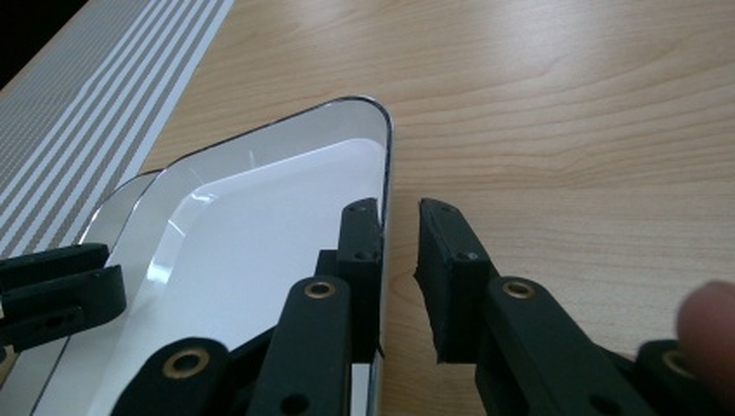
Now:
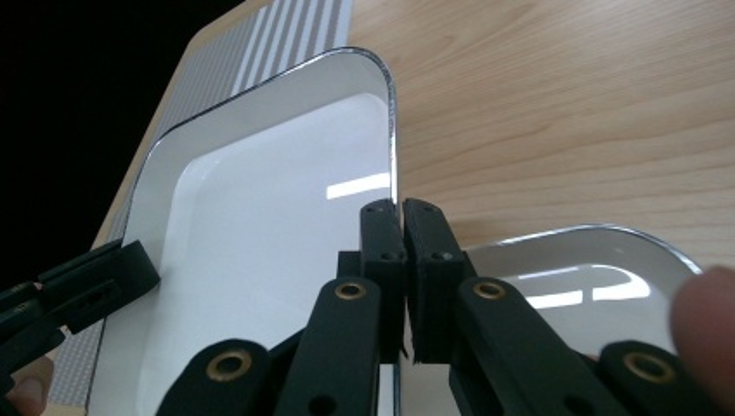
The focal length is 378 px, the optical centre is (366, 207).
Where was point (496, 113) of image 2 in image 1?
[304, 80]
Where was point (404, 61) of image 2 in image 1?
[261, 36]
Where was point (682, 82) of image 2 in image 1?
[413, 73]
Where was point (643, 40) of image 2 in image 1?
[406, 44]
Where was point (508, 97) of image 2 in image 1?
[316, 70]
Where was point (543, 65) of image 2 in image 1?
[345, 51]
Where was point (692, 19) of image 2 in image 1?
[434, 35]
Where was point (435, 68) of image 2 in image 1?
[279, 44]
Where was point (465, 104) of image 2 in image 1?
[287, 72]
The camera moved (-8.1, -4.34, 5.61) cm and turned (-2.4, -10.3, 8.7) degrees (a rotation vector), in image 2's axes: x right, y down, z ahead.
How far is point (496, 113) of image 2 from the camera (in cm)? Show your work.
Match in image 1: (304, 80)
Lens distortion: small
With the camera's turn undone = (304, 80) rotated by (2.4, 10.3, -8.7) degrees = (352, 70)
Shift in x = 352 - 496 = -144 px
Pixels from centre = 352 - 366 = -14 px
Depth = (focal length · move right - pixels from centre · move ahead) / shift = (378 · (-8.1) - (-14) · 5.61) / (-144) = (-3061.8 - (-78.54)) / (-144) = -2983.26 / (-144) = 20.7 cm
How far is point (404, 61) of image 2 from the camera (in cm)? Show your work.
Match in image 1: (261, 36)
Lens distortion: small
With the camera's turn undone = (261, 36) rotated by (2.4, 10.3, -8.7) degrees = (305, 36)
Shift in x = 305 - 404 = -99 px
Pixels from centre = 305 - 366 = -61 px
Depth = (focal length · move right - pixels from centre · move ahead) / shift = (378 · (-8.1) - (-61) · 5.61) / (-99) = (-3061.8 - (-342.21)) / (-99) = -2719.59 / (-99) = 27.5 cm
